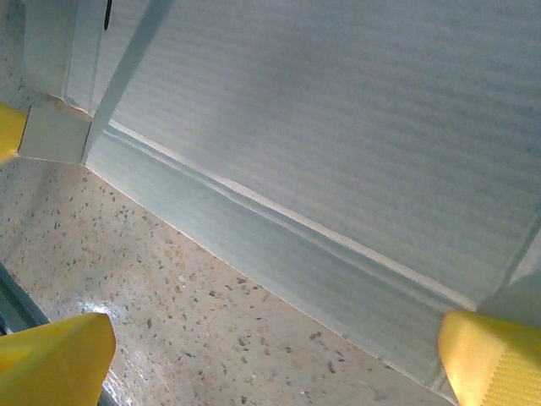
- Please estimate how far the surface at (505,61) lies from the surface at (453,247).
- 2 inches or so.
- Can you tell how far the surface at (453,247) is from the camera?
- The surface at (453,247) sits about 4 inches away.
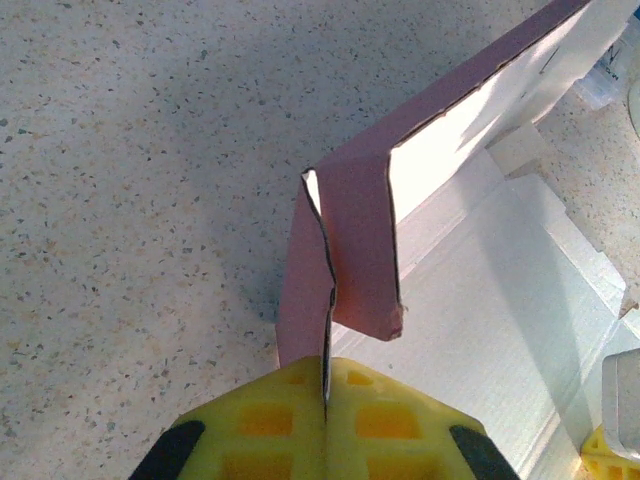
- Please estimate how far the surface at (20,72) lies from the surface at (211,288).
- 6 inches or so.
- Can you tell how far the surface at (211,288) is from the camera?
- The surface at (211,288) sits about 8 inches away.
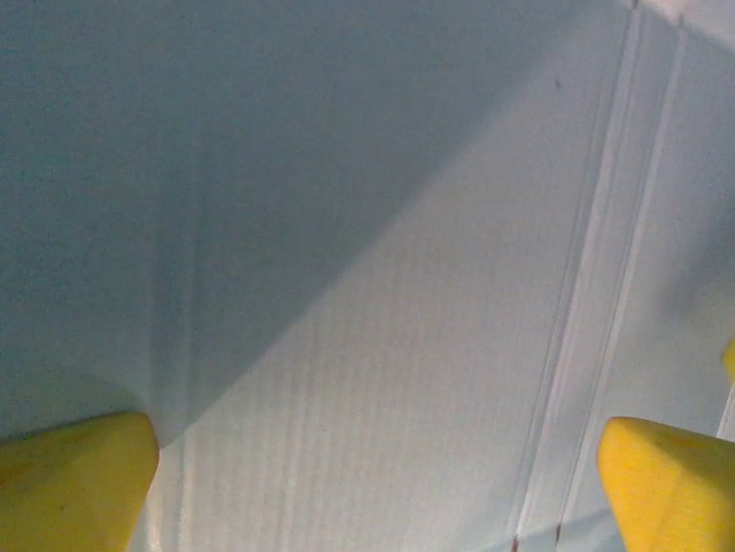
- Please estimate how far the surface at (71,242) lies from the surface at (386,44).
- 3 inches or so.
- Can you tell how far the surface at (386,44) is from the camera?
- The surface at (386,44) sits about 4 inches away.
